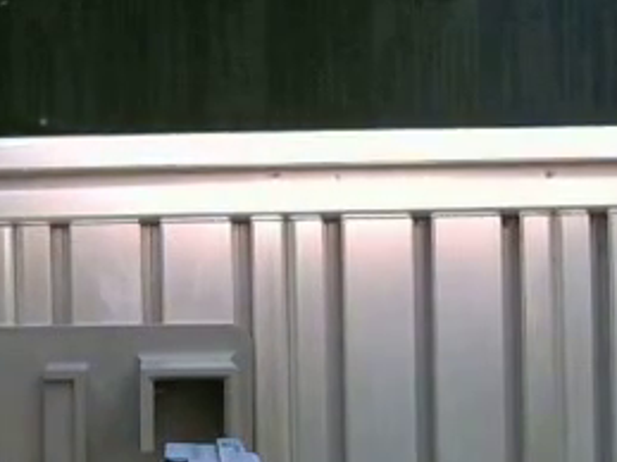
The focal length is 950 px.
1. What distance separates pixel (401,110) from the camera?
Pixel (401,110) sits about 4.2 feet away.
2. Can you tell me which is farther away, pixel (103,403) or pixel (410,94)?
That's pixel (410,94).
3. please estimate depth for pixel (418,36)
Depth: 4.2 feet.
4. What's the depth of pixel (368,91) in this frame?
Depth: 4.2 feet.
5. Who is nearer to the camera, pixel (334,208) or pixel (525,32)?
Pixel (334,208) is closer to the camera.
